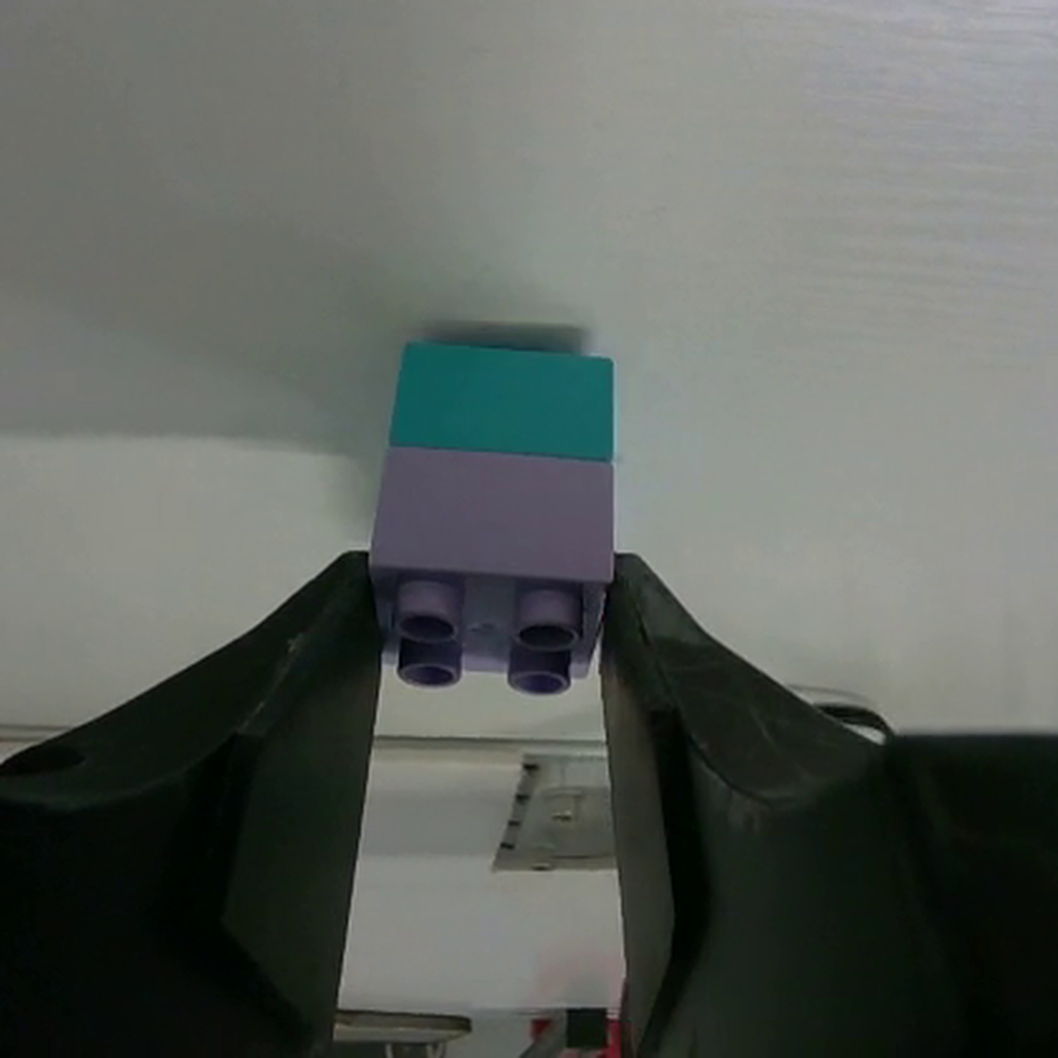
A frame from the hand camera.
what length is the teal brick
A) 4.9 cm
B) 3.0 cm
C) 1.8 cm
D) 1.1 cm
B
